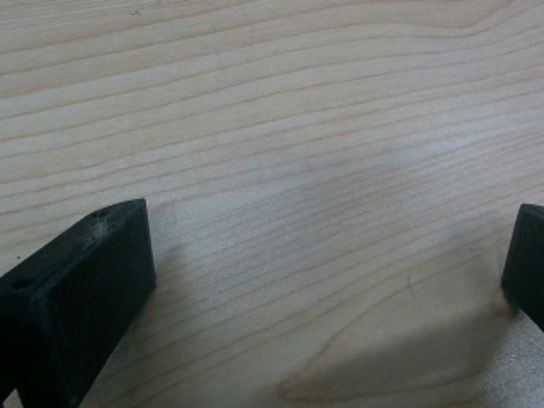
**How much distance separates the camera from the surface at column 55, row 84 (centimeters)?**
13.2

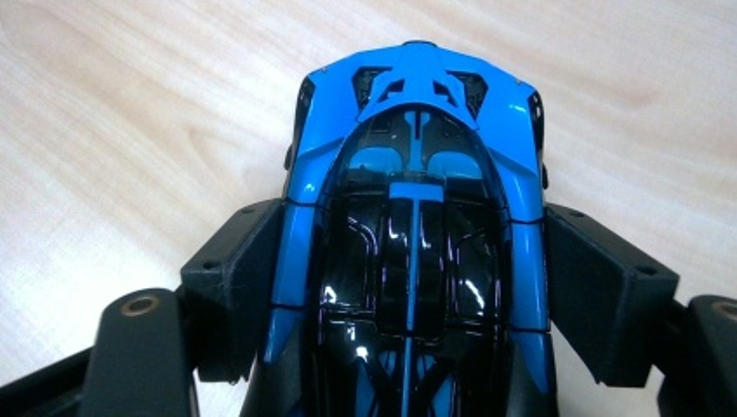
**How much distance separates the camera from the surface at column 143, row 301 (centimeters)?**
6.1

